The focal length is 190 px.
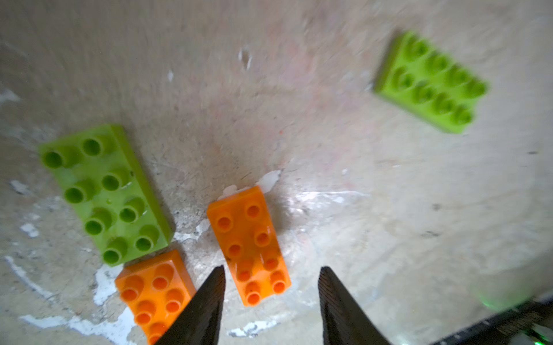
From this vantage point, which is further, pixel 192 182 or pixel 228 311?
pixel 228 311

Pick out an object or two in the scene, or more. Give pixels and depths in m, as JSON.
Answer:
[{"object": "loose orange brick", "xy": [249, 244], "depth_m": 0.106}, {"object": "lime brick", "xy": [104, 193], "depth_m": 0.093}]

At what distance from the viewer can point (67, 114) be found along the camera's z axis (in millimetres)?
92

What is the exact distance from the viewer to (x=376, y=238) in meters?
0.14

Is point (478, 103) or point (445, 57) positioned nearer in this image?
point (445, 57)

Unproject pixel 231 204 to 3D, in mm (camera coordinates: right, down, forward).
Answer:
(-22, 17, 100)

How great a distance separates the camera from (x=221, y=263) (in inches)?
4.84

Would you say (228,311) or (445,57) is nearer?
(445,57)

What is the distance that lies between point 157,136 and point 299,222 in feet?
0.31

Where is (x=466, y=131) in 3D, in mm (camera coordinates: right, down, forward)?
(133, -25, 134)

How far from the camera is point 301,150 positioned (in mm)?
116

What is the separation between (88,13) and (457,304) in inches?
12.39

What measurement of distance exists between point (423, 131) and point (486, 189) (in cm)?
7.7

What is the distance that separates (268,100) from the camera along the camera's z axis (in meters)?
0.11

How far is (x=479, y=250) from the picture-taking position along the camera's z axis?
16.2cm

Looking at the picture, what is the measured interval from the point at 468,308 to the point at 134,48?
0.31 m

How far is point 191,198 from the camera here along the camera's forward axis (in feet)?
0.36

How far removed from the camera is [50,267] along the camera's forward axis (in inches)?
4.15
